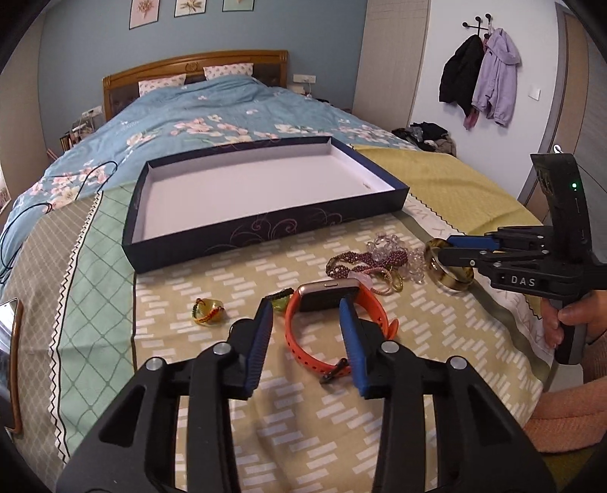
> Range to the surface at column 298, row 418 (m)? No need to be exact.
0.10
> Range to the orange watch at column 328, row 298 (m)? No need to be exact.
0.15
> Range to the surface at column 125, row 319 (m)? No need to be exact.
0.13
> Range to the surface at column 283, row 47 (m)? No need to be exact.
1.67
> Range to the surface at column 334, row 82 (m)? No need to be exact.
2.13
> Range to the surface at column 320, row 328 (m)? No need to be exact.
0.15
